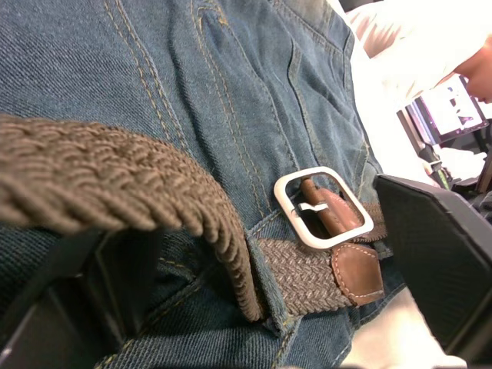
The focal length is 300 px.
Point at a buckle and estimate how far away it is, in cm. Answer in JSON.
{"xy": [308, 238], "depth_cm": 14.0}
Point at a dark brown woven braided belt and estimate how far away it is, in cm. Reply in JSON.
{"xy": [74, 176], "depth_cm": 4.6}
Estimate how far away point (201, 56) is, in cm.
16.5
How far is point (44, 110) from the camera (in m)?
0.09
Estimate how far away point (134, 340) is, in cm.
8.8
